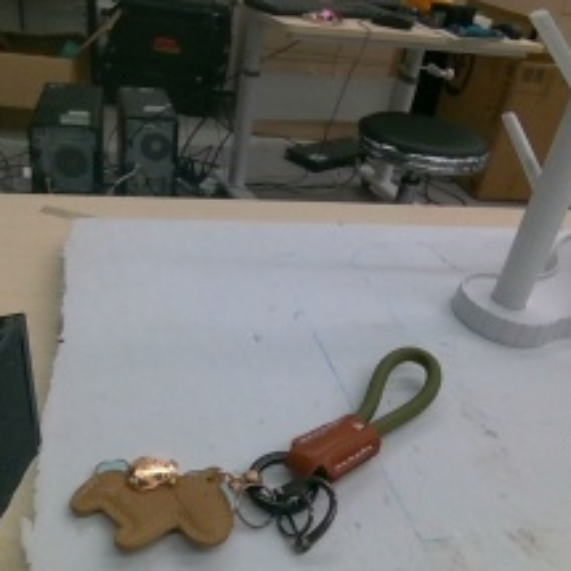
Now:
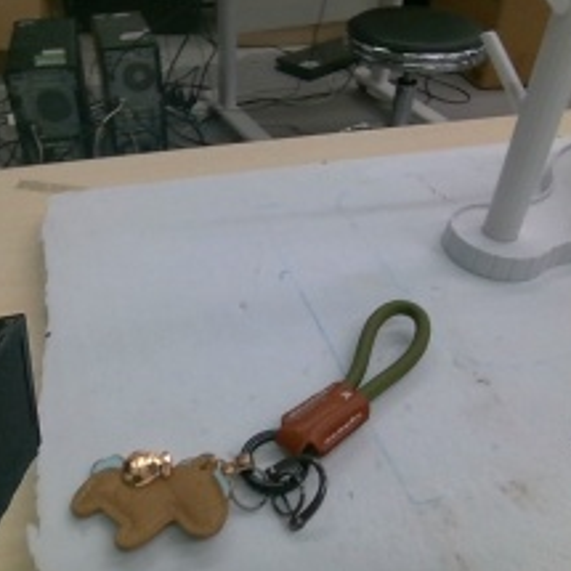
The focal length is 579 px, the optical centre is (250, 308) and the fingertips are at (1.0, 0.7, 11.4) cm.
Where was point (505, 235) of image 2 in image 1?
[515, 301]
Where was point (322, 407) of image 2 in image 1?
[333, 436]
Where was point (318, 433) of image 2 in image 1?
[330, 458]
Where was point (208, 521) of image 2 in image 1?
[212, 531]
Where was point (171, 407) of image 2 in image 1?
[180, 421]
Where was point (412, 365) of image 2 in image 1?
[423, 408]
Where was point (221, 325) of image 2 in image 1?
[234, 352]
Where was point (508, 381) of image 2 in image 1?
[515, 436]
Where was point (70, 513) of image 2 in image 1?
[68, 510]
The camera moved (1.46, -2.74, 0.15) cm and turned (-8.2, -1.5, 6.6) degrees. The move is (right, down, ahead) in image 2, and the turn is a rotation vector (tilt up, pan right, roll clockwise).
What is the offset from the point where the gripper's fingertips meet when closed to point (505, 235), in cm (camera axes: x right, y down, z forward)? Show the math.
In image 1: (515, 301)
Lens distortion: small
Corrected for the turn = (515, 301) rotated by (8.2, 1.5, -6.6) degrees = (530, 185)
Disparity in y = 185 - 235 = -50 px
Pixels from centre = 185 - 308 = -123 px
Depth = (focal length × move down - pixels from centre × move ahead) / disparity = (579 × (-2.74) - (-123) × 0.15) / (-50) = (-1586.46 - (-18.45)) / (-50) = -1568.01 / (-50) = 31.4 cm
Right of the camera ≈ 14.0 cm
Down from the camera ≈ -4.0 cm
Offset = (right, down, depth) - fingertips = (14.0, -4.0, 31.4) - (1.0, 0.7, 11.4) = (13.0, -4.7, 20.0) cm
Is that point where the fingertips would close? no
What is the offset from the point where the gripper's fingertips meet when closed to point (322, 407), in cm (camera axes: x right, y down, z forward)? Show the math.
In image 1: (333, 436)
Lens distortion: small
Corrected for the turn = (333, 436) rotated by (8.2, 1.5, -6.6) degrees = (356, 341)
Disparity in y = 341 - 407 = -66 px
Pixels from centre = 341 - 308 = 33 px
Depth = (focal length × move down - pixels from centre × move ahead) / disparity = (579 × (-2.74) - 33 × 0.15) / (-66) = (-1586.46 - 4.95) / (-66) = -1591.41 / (-66) = 24.1 cm
Right of the camera = (x - centre x) × depth / focal length = (322 - 250) × 24.1 / 579 = 3.0 cm
Down from the camera = (y - centre y) × depth / focal length = (407 - 308) × 24.1 / 579 = 4.1 cm
Offset = (right, down, depth) - fingertips = (3.0, 4.1, 24.1) - (1.0, 0.7, 11.4) = (2.0, 3.4, 12.7) cm
Is that point where the fingertips would close? no
